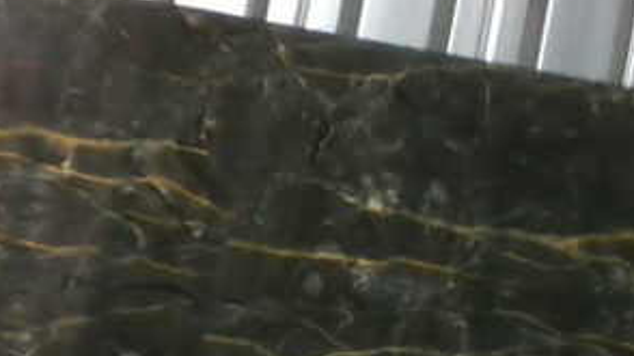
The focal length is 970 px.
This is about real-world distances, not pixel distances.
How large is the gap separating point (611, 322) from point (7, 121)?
0.869ft

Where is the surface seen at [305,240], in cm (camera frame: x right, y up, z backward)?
(-0.5, -2.6, -40.7)

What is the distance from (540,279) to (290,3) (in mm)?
158

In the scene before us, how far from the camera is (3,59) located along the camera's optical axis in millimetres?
419

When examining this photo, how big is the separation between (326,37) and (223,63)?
4.5cm

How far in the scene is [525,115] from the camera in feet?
1.352

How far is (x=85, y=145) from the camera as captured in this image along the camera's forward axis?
414 mm

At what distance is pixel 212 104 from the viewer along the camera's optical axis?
41.6 cm

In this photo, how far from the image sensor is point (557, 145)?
41.0 centimetres

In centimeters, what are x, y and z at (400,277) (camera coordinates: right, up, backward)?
(3.5, -4.1, -40.4)

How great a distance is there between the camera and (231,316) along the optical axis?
40.3cm

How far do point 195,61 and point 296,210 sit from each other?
0.076 m

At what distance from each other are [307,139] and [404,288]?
0.245 ft

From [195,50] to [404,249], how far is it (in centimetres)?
12.1

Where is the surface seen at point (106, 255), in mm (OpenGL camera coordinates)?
(-87, -32, -407)

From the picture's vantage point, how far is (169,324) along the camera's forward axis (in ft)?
1.323

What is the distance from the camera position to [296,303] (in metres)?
0.403

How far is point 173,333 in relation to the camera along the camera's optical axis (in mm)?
403
